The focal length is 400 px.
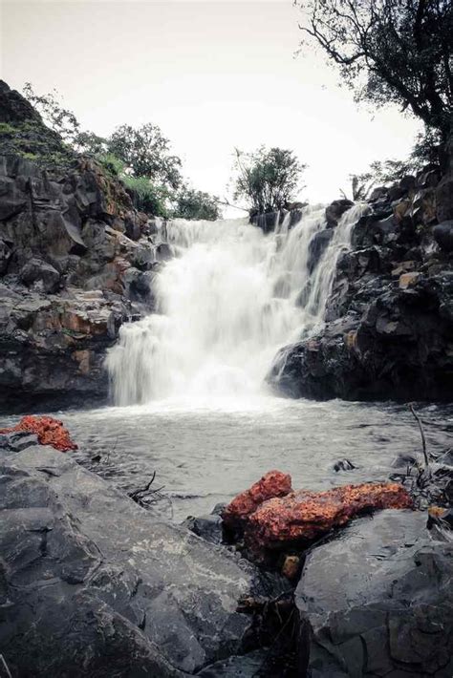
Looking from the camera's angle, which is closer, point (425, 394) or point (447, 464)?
point (447, 464)

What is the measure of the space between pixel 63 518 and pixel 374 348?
10001 millimetres

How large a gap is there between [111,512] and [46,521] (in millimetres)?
837

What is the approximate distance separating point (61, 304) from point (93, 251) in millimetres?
4783

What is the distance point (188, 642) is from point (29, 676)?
859 mm

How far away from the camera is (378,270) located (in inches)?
544

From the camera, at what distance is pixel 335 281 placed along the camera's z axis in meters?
15.1

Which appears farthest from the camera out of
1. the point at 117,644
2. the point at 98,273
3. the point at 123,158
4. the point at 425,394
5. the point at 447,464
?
the point at 123,158

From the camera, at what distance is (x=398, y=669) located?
179 cm

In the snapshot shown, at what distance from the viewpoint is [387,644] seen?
1.87 m

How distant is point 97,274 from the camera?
56.1 ft

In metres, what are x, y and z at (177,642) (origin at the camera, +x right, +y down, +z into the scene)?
(-0.28, 1.70, 2.27)

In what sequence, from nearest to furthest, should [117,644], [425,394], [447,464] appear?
[117,644] → [447,464] → [425,394]

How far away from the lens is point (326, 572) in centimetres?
246

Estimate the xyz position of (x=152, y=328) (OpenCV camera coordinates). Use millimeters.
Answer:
(-2821, -382, 15398)

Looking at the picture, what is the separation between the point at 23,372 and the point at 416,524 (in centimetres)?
1230

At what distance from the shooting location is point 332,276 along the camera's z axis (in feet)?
51.2

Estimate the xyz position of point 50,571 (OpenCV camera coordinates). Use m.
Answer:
(-0.99, 1.30, 2.26)

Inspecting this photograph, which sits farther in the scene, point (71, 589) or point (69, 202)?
point (69, 202)

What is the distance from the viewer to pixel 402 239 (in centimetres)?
1385

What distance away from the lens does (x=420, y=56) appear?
1335 centimetres

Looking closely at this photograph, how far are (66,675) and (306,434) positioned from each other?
22.4 feet
